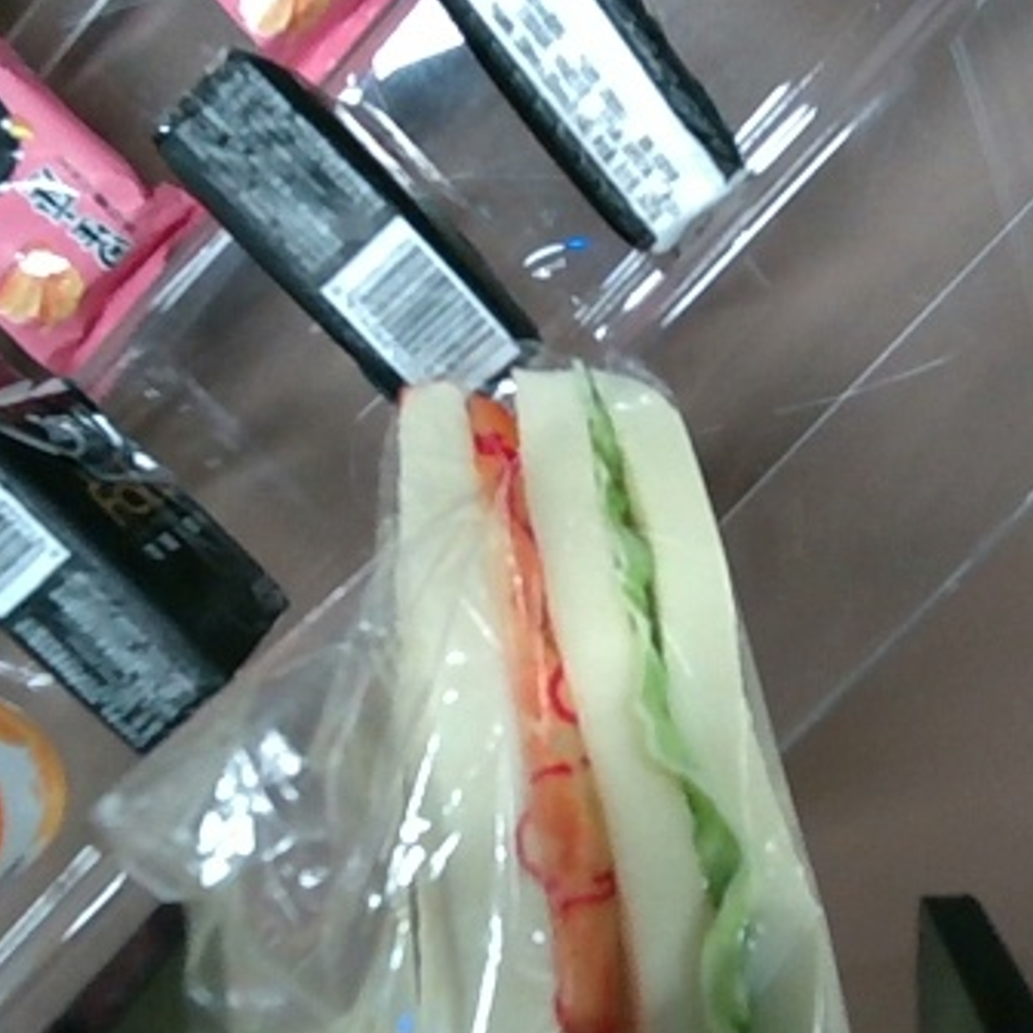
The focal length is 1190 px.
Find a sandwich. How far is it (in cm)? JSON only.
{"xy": [631, 1022], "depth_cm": 15.0}
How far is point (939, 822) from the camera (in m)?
0.40
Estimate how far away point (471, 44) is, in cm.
20.9
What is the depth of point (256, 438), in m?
0.35
